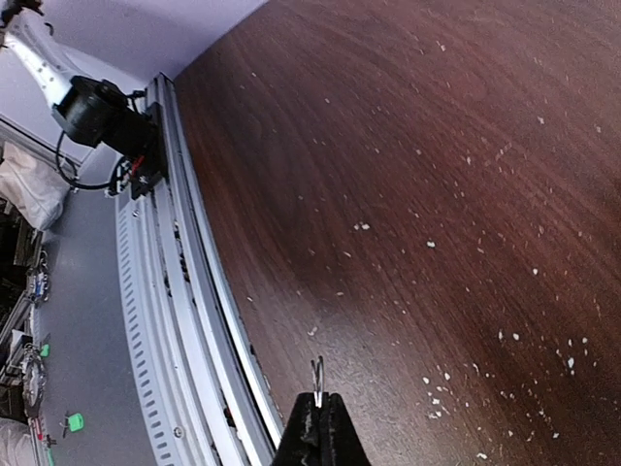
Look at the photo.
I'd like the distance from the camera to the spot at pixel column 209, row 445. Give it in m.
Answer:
About 0.227 m
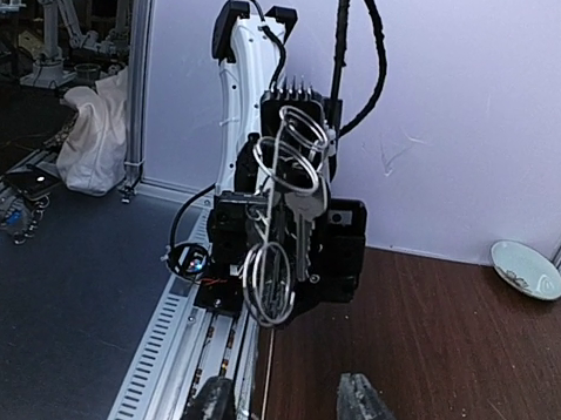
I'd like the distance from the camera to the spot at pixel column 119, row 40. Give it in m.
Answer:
About 1.437 m
